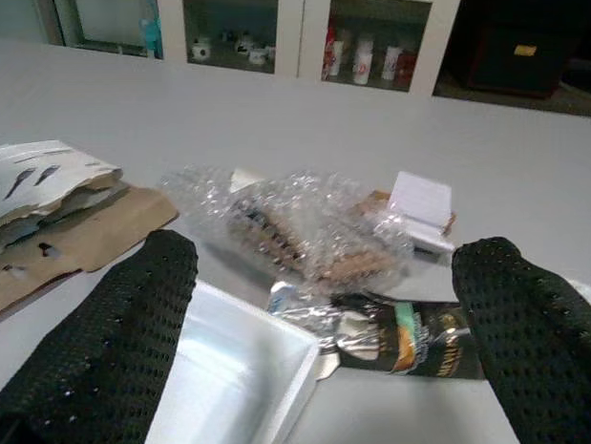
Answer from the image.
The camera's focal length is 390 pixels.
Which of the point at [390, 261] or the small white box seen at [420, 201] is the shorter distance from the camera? the point at [390, 261]
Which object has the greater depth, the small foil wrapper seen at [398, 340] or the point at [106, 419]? the small foil wrapper seen at [398, 340]
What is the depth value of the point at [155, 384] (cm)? 7.6 cm
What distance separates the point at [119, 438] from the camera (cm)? 6.4 cm
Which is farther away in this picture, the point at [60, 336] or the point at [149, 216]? the point at [149, 216]
